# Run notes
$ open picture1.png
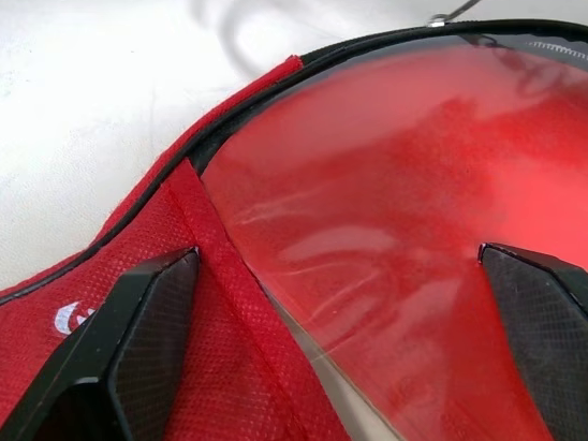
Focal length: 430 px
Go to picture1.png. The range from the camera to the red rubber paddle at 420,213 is 0.113 meters.
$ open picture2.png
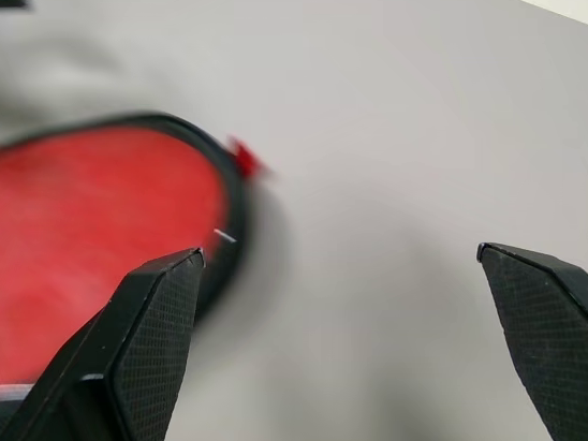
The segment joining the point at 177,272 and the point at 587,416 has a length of 0.076 meters.
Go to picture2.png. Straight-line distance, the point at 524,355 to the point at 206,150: 0.198 meters.
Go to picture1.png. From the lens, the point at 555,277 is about 0.075 meters away.
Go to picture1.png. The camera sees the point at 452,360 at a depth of 0.092 meters.
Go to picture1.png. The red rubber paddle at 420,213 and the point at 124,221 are 0.080 meters apart.
